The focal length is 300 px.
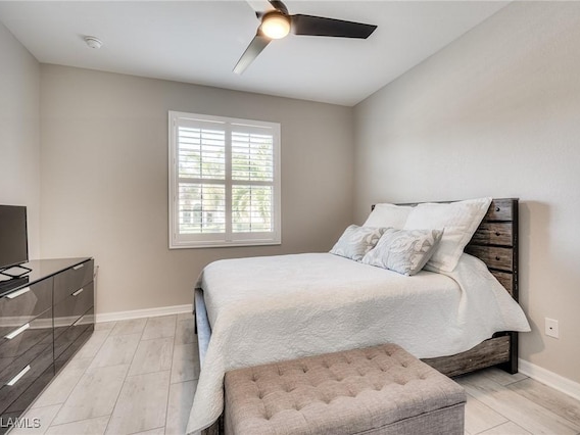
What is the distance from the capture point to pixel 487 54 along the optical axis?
7.50 ft

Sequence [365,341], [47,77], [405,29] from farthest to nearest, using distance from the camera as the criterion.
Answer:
[47,77] > [405,29] > [365,341]

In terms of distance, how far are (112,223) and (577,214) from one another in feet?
12.8

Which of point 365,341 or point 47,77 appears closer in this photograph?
point 365,341

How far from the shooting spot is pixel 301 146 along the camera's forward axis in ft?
13.0

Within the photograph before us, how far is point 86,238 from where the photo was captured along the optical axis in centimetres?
311

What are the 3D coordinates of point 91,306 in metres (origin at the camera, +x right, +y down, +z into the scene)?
(-1.87, 0.84, 2.82)

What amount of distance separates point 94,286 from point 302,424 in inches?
115

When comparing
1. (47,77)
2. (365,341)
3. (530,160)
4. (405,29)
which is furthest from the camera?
(47,77)

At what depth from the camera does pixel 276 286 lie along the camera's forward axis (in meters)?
1.73

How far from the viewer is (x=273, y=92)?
12.1 ft

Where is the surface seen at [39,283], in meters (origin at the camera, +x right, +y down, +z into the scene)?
(-1.54, 0.41, 1.85)

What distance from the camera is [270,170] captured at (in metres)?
3.79

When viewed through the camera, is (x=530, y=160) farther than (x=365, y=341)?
Yes

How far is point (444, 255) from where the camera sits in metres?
2.06

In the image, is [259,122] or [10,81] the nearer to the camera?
[10,81]

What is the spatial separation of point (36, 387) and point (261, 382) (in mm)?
1537

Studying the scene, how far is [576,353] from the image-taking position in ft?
5.81

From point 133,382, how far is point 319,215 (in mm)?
2756

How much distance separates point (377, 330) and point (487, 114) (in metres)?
1.91

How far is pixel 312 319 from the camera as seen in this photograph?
5.07 feet

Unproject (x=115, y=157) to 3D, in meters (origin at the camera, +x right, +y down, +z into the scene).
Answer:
(-1.86, -0.64, 3.20)

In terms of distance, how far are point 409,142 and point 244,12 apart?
2.00 m
